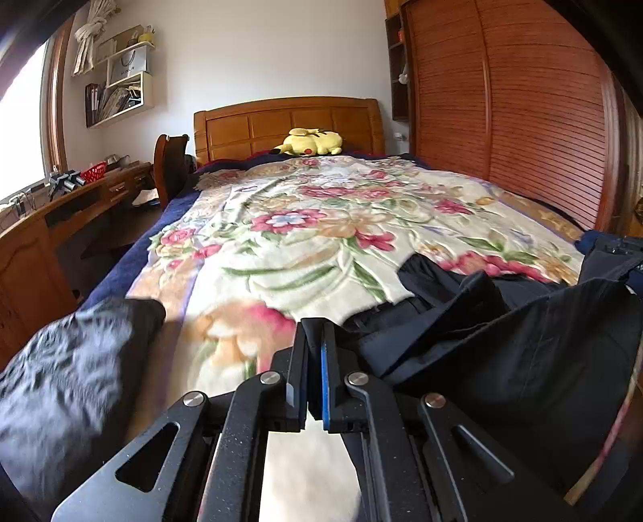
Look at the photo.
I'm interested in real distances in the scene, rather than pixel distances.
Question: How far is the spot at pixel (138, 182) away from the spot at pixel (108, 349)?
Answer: 160.5 centimeters.

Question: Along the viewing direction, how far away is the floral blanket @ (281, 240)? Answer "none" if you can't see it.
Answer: 53.3 centimeters.

